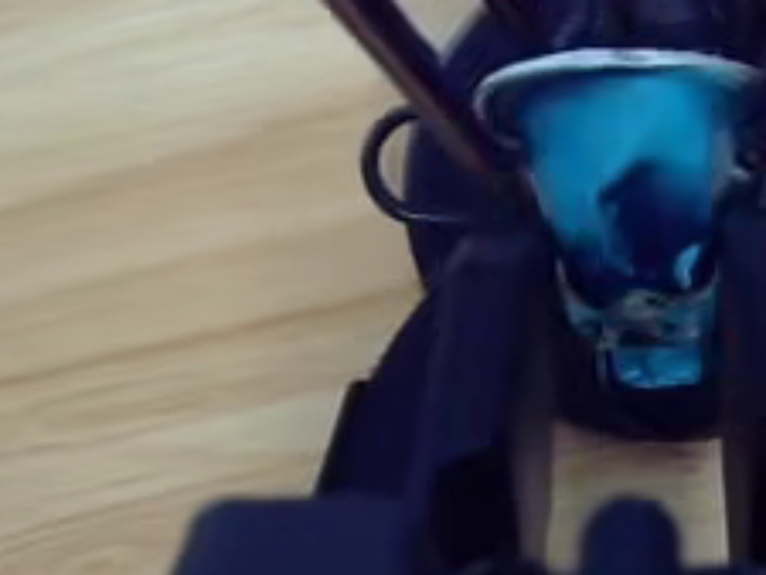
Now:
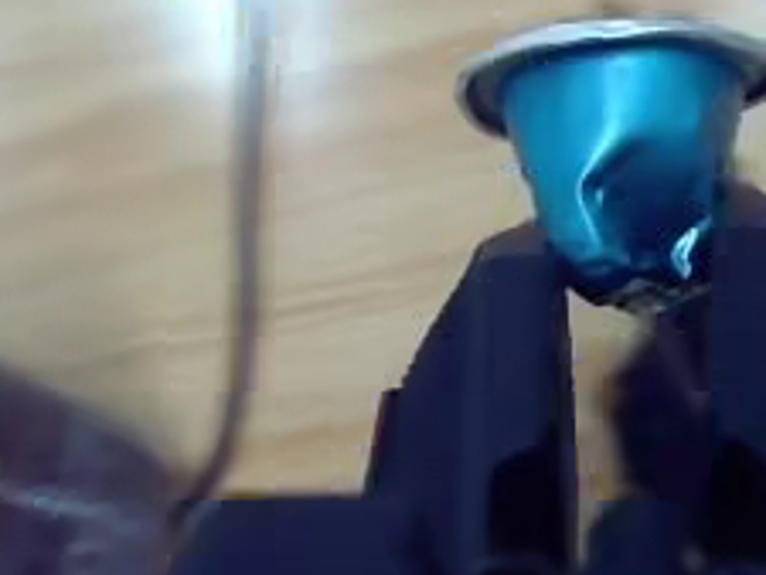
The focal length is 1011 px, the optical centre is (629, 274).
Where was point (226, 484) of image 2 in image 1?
out of view
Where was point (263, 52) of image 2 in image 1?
out of view
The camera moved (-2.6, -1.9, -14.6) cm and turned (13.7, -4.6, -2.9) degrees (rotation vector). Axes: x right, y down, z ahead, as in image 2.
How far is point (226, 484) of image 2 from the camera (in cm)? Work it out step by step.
Match in image 1: out of view, so can't triangulate
Estimated depth ≈ 38.3 cm
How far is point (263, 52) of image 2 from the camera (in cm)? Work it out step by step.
Match in image 1: out of view, so can't triangulate
Estimated depth ≈ 47.0 cm
